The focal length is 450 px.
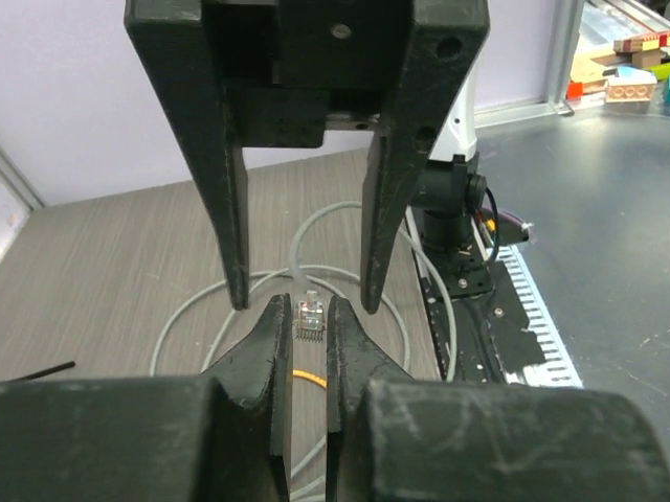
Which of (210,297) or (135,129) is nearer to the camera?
(210,297)

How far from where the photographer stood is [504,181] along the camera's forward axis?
2.251 ft

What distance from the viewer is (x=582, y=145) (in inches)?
28.19

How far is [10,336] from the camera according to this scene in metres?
0.639

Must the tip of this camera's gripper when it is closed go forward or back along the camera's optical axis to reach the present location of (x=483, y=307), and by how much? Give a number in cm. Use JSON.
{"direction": "forward", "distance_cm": 38.7}

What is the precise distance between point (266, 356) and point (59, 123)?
878 millimetres

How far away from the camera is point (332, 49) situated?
15.0cm

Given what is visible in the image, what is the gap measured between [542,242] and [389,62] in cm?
50.4

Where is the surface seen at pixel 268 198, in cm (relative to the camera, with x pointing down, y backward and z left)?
(-8.9, -76.2, 11.3)

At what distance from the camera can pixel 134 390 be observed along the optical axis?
3.3 centimetres

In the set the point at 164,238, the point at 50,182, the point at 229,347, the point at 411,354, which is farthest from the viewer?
the point at 50,182

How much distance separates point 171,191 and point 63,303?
0.273 m

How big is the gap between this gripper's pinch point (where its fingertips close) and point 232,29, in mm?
97

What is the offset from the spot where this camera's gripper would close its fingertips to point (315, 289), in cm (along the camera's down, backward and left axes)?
(3.2, -45.5, 1.7)

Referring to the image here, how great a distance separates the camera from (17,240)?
809 millimetres

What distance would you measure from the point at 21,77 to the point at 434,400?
918 millimetres

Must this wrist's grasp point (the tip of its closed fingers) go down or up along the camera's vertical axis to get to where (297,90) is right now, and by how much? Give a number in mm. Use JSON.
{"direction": "up", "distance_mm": 80}

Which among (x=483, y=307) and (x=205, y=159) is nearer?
(x=205, y=159)

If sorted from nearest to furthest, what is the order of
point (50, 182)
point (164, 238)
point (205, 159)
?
point (205, 159) → point (164, 238) → point (50, 182)

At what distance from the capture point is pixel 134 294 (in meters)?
0.656

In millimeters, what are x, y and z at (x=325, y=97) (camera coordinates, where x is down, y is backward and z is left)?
(-60, -177, 4)

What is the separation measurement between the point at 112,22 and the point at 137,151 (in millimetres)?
222

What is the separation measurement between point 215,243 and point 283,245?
115mm

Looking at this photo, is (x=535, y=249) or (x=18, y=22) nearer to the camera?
(x=535, y=249)

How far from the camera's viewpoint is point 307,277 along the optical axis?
61.9cm

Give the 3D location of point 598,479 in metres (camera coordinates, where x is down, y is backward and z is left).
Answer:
(0.015, -0.030, -0.017)

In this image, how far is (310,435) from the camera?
1.89 inches
